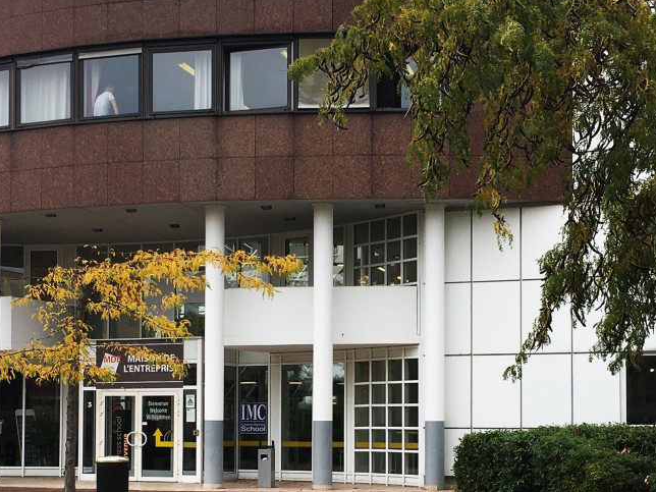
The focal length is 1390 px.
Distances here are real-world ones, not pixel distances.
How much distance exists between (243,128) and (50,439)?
9644 millimetres

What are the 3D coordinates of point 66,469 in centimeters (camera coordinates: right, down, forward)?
(-329, 281, 1747)

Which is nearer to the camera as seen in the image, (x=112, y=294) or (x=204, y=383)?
(x=112, y=294)

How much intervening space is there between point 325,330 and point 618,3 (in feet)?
44.4

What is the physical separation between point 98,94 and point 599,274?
14.2 metres

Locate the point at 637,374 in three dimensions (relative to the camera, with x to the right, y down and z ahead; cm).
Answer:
(572, 237, 2596)

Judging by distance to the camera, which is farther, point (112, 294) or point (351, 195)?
point (351, 195)

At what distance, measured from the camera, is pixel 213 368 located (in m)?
26.6

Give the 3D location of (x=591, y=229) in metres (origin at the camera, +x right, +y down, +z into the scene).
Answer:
(2.89, -0.18, 15.36)

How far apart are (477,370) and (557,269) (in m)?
11.3

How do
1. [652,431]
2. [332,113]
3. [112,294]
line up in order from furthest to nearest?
[652,431]
[112,294]
[332,113]

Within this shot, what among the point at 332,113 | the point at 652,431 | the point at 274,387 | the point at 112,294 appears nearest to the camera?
the point at 332,113

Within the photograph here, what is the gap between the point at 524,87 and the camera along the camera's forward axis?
46.5 ft

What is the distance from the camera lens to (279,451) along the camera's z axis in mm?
29230

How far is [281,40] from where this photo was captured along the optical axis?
26.3m

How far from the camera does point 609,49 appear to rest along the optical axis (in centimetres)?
1399

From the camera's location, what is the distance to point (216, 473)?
26.7 m

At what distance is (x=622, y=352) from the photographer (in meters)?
16.0

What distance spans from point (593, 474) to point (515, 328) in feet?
19.6

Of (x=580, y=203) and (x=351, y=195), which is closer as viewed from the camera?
(x=580, y=203)

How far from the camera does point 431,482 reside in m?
26.2

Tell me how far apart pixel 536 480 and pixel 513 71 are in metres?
11.2

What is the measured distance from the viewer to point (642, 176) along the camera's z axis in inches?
664
